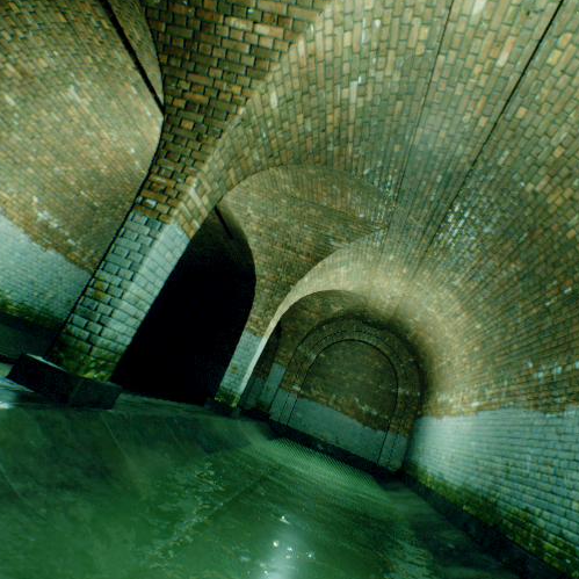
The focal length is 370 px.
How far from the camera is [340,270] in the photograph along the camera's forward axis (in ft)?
29.3

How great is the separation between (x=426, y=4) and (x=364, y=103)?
117 centimetres

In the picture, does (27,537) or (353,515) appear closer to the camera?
(27,537)

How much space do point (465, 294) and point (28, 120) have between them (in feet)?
28.1

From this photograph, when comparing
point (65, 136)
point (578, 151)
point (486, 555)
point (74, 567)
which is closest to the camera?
point (74, 567)

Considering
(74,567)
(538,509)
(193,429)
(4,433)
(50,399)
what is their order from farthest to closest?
(193,429) > (538,509) > (50,399) > (4,433) > (74,567)

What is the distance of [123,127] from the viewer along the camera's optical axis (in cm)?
749

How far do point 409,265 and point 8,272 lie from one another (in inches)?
323

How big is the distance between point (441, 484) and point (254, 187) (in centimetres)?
710

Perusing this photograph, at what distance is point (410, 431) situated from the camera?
38.4 feet

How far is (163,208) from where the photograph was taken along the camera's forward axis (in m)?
3.80

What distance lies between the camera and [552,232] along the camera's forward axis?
172 inches

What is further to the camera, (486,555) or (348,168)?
(348,168)

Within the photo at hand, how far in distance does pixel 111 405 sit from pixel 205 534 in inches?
59.9

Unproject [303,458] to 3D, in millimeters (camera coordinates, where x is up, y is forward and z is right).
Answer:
(-4810, 10410, 433)

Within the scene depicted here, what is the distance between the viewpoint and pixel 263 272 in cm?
863

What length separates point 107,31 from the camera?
210 inches

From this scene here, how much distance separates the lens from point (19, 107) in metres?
6.69

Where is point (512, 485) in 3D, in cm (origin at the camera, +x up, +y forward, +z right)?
(-255, 457, 291)

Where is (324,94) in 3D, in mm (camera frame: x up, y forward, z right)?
(2162, 4162, 405)

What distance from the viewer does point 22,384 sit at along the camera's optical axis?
3240 mm

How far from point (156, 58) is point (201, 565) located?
587 centimetres

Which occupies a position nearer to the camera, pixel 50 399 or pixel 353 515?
pixel 50 399
